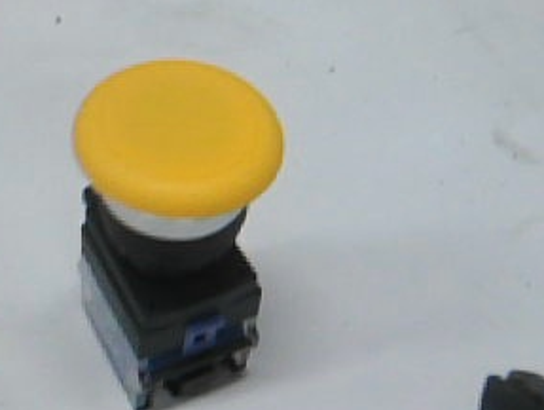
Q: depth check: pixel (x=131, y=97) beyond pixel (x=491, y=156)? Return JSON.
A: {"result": false}
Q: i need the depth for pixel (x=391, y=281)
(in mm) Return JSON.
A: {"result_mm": 242}
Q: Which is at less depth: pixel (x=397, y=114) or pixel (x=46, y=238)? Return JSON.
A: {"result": "pixel (x=46, y=238)"}
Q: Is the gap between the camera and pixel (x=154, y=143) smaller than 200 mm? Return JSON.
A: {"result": true}
